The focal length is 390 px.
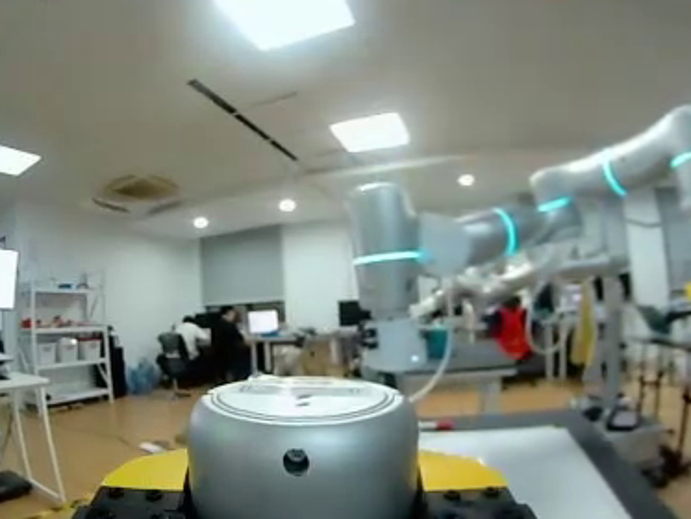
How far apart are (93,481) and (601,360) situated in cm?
320.5

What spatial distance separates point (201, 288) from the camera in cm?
575.9

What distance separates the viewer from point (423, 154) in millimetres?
4012

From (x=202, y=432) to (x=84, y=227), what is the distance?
554.3 centimetres

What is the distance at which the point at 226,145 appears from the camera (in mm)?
3432

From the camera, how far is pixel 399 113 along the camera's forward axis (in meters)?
3.18

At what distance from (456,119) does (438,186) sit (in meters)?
1.58

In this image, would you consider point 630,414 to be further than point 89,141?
No

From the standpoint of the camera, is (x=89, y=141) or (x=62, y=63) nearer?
(x=62, y=63)

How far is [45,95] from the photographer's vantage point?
2.01m

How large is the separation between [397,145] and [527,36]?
1.88 metres

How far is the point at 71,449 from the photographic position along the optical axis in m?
2.26

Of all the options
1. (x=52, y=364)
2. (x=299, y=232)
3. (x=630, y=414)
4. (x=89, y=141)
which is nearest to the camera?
(x=630, y=414)

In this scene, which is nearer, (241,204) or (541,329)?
(541,329)

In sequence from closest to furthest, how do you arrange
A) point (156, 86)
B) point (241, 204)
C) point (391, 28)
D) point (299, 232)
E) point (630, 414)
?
point (630, 414), point (391, 28), point (156, 86), point (241, 204), point (299, 232)

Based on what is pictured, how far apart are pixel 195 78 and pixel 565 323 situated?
4.68 metres

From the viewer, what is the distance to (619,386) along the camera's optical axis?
184.9cm

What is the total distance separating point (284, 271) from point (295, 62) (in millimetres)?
3506

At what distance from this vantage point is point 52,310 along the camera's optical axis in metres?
3.83

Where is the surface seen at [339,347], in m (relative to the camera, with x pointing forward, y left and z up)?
(4.609, 0.059, -1.049)

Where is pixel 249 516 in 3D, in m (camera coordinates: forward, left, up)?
(0.062, 0.018, -0.049)

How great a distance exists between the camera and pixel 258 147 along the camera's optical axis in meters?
3.56

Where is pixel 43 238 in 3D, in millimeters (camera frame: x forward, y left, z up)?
(3838, 3735, 332)
